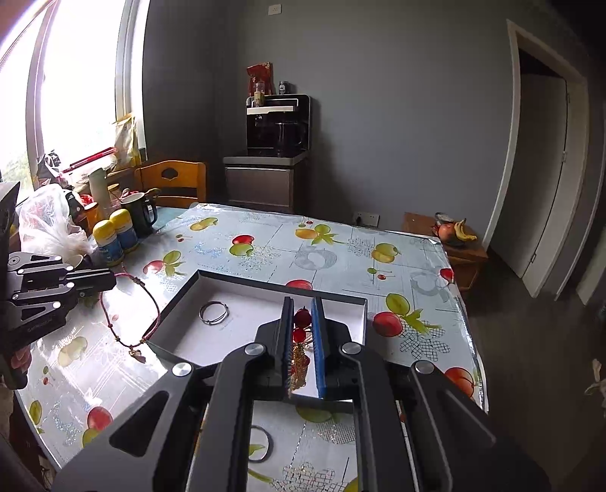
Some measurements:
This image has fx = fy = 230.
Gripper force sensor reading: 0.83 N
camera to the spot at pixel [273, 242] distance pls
approximately 21.7 inches
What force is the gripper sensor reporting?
0.83 N
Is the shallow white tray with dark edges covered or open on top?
The tray is open on top.
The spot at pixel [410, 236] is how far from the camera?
approximately 23.3 inches
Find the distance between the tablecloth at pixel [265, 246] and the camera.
approximately 21.1 inches
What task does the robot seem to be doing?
It seems to be picking up jewelry or beaded trinkets and placing them in a shallow tray.
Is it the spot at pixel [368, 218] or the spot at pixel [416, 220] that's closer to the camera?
the spot at pixel [416, 220]
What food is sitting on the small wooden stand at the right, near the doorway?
Bananas and other fruit
